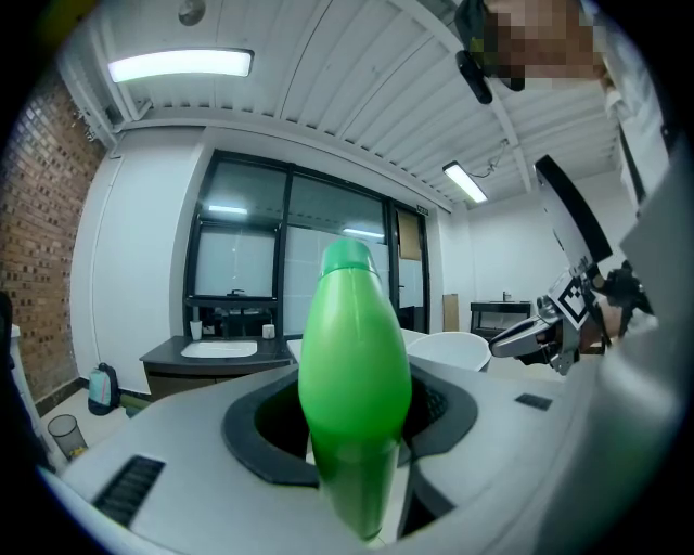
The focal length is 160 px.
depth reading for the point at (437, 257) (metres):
2.7
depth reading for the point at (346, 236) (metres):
2.1
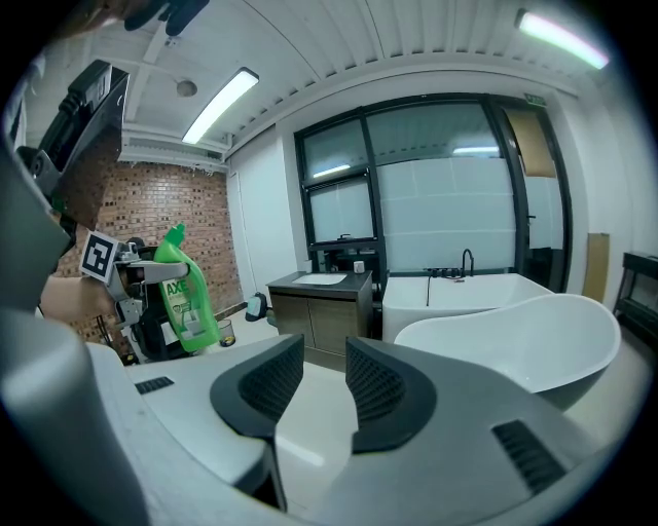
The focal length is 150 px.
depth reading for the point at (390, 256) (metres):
1.7
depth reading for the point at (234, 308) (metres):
2.3
